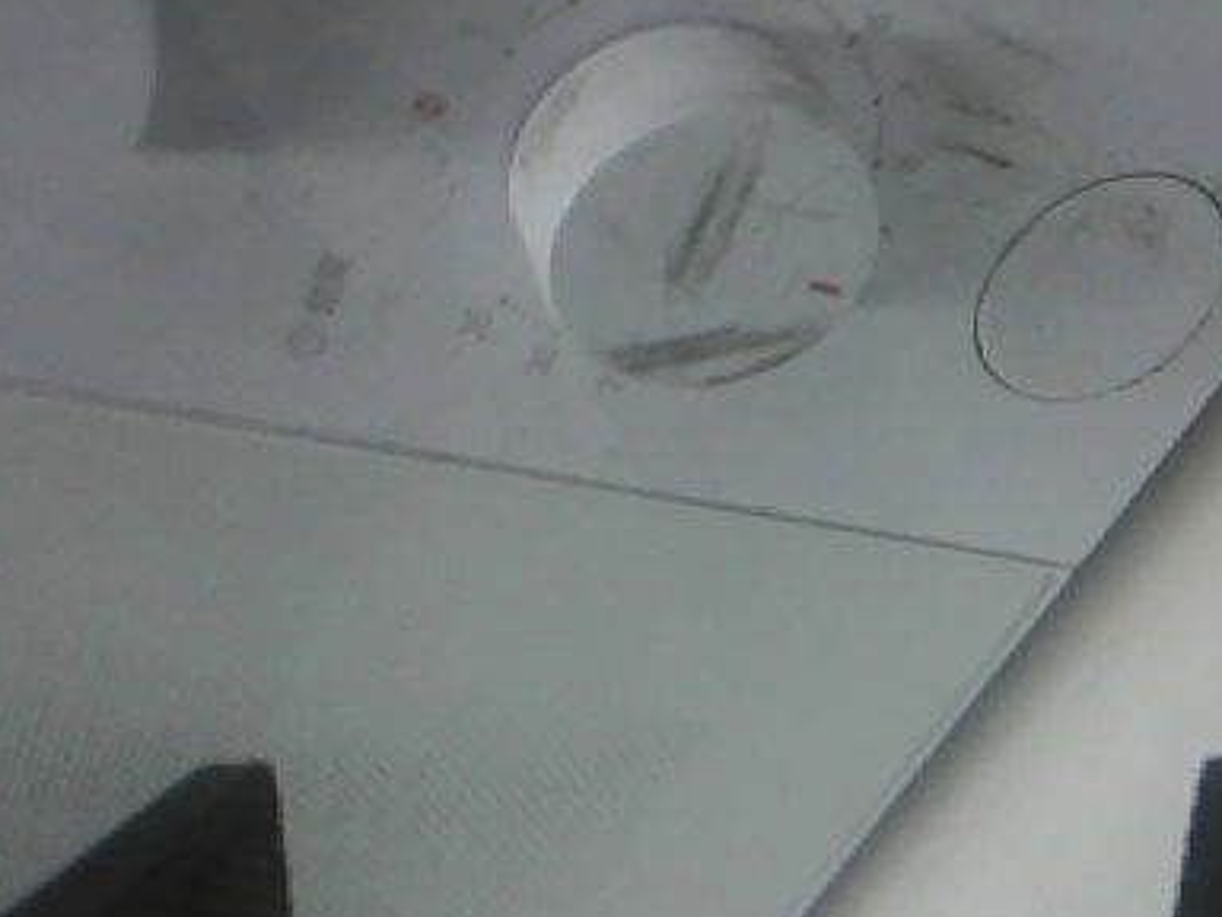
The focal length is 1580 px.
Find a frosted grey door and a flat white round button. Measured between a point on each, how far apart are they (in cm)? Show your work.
Frosted grey door: at (189, 593), depth ≈ 19.8 cm
Flat white round button: at (1109, 291), depth ≈ 20.4 cm
Gap across the image ≈ 12.2 cm
Depth gap = 20.4 - 19.8 = 0.6 cm
Total distance = √(gap across the image² + depth gap²) = √(12.2² + 0.6²) = 12.2 cm
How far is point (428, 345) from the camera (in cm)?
18.1
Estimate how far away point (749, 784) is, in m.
0.258
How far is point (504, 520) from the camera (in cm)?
20.3
